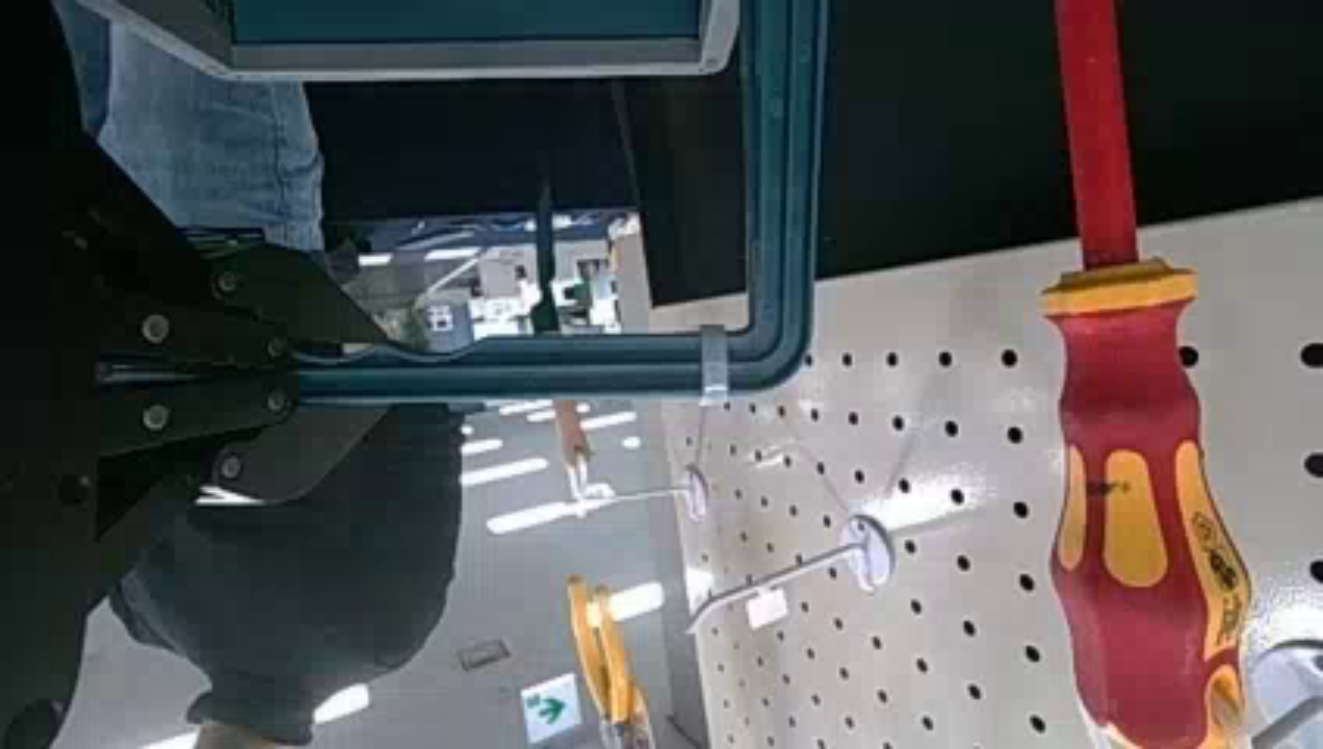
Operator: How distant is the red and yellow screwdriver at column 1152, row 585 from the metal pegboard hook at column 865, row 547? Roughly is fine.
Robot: The distance is about 21 centimetres.
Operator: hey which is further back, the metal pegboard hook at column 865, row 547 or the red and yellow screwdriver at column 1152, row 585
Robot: The metal pegboard hook.
